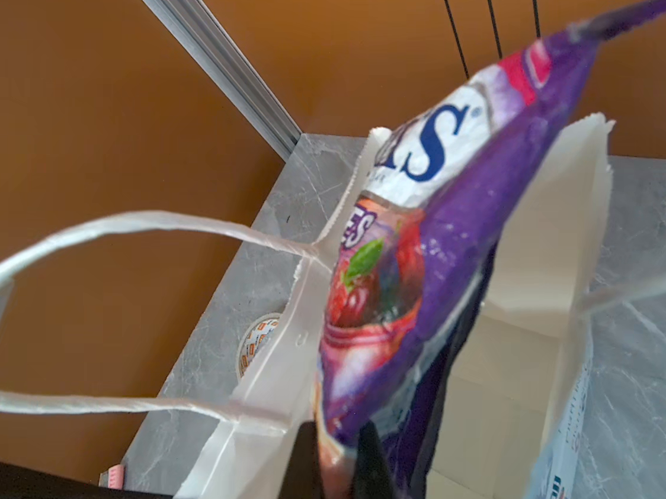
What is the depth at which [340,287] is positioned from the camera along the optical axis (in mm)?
79

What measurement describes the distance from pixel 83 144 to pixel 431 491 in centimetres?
50.2

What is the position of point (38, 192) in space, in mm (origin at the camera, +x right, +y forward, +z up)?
(-327, 443, 61)

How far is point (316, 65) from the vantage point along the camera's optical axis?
507 mm

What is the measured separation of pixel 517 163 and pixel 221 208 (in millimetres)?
598

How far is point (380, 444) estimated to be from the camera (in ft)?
0.260

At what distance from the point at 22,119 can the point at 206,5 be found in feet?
0.819

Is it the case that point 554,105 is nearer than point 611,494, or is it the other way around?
point 554,105

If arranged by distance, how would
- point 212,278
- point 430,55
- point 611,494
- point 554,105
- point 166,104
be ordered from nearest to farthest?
1. point 554,105
2. point 611,494
3. point 430,55
4. point 166,104
5. point 212,278

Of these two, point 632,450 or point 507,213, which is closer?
point 507,213

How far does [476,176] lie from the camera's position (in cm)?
7.0

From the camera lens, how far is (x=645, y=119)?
0.354 metres

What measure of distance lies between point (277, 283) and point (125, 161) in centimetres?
24.6

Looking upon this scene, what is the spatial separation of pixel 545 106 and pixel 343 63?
1.494 feet

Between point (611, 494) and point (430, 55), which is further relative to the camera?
point (430, 55)

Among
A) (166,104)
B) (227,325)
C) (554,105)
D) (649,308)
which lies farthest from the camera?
(227,325)

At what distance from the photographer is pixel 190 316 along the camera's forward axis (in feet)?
2.007

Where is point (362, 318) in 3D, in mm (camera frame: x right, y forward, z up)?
(5, 74, -11)

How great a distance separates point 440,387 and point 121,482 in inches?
23.26

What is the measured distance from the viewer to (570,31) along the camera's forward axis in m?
0.067

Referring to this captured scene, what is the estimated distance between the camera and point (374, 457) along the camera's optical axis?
7.9 centimetres

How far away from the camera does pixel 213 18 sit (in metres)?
0.512

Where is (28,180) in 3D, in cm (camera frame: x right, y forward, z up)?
(-33.3, 43.5, 7.2)
